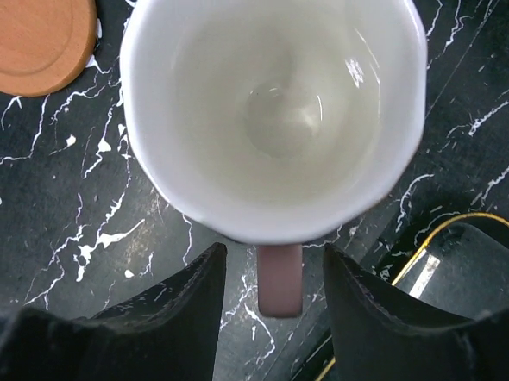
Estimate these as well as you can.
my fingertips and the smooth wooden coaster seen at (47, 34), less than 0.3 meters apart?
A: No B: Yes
B

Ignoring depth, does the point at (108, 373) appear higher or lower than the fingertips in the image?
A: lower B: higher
A

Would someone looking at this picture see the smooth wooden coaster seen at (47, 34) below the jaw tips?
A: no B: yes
A

